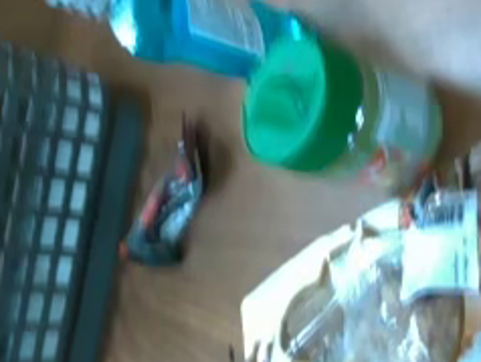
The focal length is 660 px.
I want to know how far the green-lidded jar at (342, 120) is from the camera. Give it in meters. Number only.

0.295

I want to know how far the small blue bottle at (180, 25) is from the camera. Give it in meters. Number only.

0.382

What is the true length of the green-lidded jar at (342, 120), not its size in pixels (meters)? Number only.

0.100

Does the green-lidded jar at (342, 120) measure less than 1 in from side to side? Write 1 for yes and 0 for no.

0

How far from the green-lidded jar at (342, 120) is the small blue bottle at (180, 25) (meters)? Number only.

0.132

